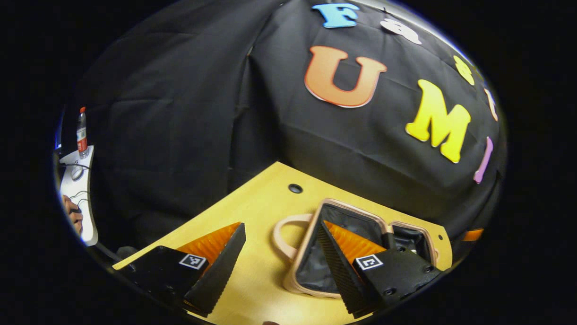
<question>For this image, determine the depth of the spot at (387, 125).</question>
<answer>417 millimetres</answer>
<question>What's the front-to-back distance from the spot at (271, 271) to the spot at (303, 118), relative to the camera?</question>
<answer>313 millimetres</answer>
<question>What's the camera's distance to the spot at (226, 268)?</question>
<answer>76 millimetres</answer>
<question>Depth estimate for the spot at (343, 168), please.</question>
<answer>526 millimetres</answer>
